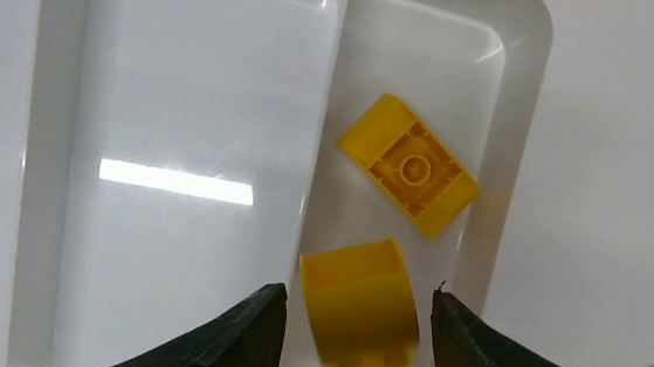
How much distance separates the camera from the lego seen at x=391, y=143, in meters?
The lego seen at x=391, y=143 sits about 0.192 meters away.
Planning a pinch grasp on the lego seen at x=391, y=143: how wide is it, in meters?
0.032 meters or so.
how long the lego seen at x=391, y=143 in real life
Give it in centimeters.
Maybe 5.9 centimeters.
